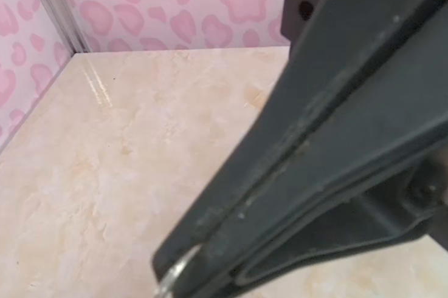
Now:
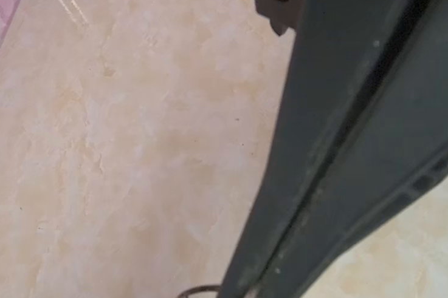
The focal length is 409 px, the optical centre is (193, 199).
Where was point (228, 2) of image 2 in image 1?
[243, 109]
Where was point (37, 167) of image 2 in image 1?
[42, 226]
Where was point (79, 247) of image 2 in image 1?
out of view
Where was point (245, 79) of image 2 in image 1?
hidden
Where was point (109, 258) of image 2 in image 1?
out of view
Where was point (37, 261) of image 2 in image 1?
out of view
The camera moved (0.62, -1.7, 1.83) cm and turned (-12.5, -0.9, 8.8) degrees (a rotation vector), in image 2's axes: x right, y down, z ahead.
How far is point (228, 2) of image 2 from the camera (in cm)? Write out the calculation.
Same point in image 1: (243, 109)
Lens distortion: small, but non-square pixels can throw off triangulation
Depth by eye ≈ 54.1 cm
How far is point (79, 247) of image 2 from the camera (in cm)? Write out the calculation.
Same point in image 1: out of view, so can't triangulate
Depth by eye ≈ 47.6 cm
